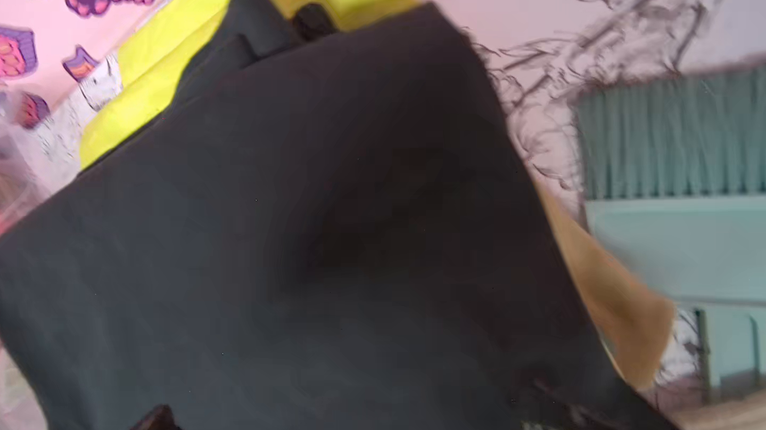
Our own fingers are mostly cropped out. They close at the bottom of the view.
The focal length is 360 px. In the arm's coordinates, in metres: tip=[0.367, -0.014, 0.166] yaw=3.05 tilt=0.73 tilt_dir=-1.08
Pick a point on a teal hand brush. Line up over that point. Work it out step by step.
Teal hand brush: pixel (728, 160)
Going straight down, the gripper lands at: (455, 338)
Gap right in the picture ≈ 0.135 m
Gap up in the picture ≈ 0.091 m
Picture right, in the arm's axes = (cos(yaw), sin(yaw)) = (cos(3.05), sin(3.05)) = (-0.996, 0.091)
Picture up, in the arm's axes = (-sin(yaw), cos(yaw)) = (-0.091, -0.996)
Move = gap right * picture right + gap up * picture up = 0.135 * (-0.996, 0.091) + 0.091 * (-0.091, -0.996) = (-0.143, -0.078) m
Target = tip + move = (0.367, -0.014) + (-0.143, -0.078) = (0.224, -0.092) m
Distance to move = sqrt((-0.143)^2 + (-0.078)^2) = 0.163 m
Lined up to begin with (within 0.02 m)? 0.163 >= 0.02, so no
